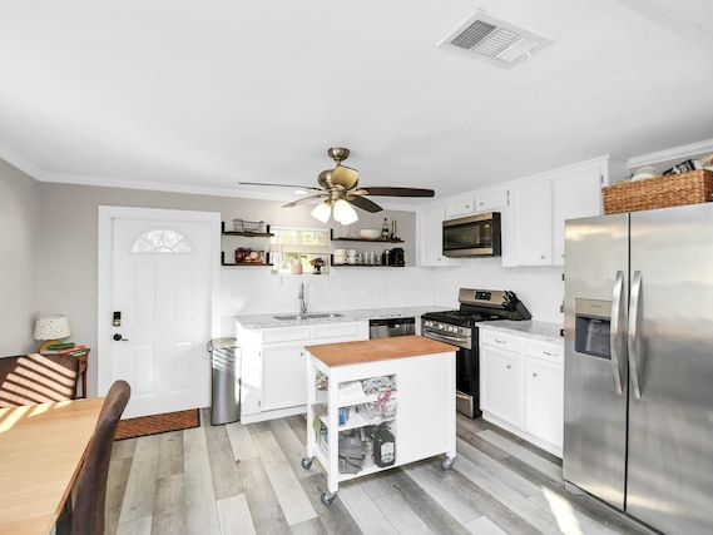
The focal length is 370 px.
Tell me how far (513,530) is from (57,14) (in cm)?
312

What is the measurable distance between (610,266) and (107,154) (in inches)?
142

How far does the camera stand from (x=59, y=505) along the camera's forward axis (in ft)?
3.62

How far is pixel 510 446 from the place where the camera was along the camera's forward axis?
120 inches

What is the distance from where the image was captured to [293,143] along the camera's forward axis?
2.52 metres

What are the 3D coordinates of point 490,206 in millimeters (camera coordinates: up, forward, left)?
(646, 3882, -1404)

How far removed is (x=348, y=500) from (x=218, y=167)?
2707mm

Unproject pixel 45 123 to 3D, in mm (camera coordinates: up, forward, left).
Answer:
(882, 2217, 1901)

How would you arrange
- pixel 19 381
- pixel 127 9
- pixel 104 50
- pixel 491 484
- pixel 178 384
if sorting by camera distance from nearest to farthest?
pixel 127 9 → pixel 104 50 → pixel 19 381 → pixel 491 484 → pixel 178 384

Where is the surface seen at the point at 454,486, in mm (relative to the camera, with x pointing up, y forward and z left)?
(-1471, 2480, -654)

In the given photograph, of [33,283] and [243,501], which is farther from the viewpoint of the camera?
[33,283]

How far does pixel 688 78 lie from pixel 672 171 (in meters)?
0.82

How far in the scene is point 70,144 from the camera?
2.58 meters

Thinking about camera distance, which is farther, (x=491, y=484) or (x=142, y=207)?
(x=142, y=207)

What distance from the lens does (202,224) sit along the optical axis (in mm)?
3907

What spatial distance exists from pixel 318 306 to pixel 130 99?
2.96 meters

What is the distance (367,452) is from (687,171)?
104 inches

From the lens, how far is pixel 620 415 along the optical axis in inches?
86.0

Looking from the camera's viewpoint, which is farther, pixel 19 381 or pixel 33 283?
pixel 33 283

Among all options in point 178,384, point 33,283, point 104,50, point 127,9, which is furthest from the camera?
point 178,384

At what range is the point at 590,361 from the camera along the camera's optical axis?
7.71 feet

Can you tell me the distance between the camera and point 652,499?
6.68 feet

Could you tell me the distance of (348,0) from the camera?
3.91 feet
